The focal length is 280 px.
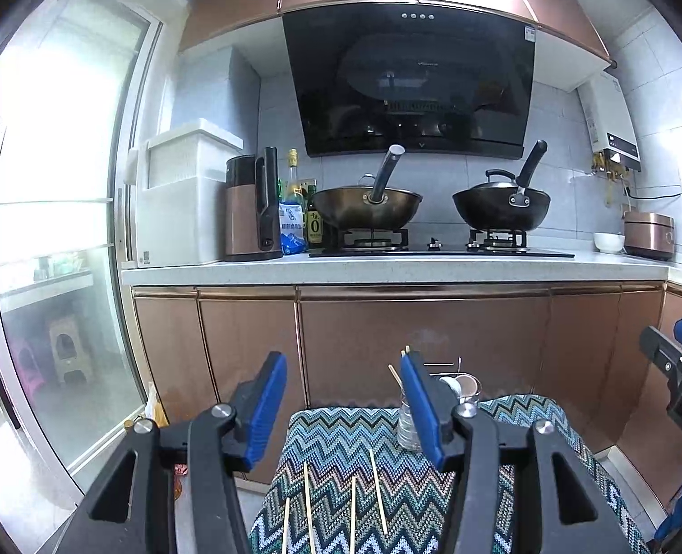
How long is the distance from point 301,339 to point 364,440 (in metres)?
0.251

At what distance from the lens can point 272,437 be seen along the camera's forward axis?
65.0 centimetres

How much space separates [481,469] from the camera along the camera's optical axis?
51 mm

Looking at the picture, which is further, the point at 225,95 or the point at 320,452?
the point at 225,95

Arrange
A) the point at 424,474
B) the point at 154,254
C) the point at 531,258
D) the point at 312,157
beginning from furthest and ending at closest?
the point at 312,157, the point at 154,254, the point at 531,258, the point at 424,474

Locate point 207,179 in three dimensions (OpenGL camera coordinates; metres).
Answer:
(-0.327, 0.241, -0.592)

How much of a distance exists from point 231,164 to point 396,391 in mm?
662

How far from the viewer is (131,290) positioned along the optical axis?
66.8cm

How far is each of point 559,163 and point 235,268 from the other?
1.396 metres

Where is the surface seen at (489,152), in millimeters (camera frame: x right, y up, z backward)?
(598, 510, -923)

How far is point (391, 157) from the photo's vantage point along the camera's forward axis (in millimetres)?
464

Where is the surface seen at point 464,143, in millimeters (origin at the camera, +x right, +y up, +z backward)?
(484, 533, -926)

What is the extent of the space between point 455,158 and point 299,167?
65.1 cm

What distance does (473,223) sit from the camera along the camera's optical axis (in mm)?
760

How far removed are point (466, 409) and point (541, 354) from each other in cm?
64.0

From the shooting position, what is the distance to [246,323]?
0.598m

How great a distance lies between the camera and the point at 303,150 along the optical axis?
1077 mm

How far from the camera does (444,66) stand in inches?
24.97

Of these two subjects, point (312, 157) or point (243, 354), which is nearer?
point (243, 354)

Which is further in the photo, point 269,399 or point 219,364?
point 219,364

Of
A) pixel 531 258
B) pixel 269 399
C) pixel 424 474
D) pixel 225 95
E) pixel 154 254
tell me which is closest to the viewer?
pixel 269 399

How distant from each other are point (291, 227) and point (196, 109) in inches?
24.15

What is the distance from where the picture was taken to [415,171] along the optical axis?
1.035 meters
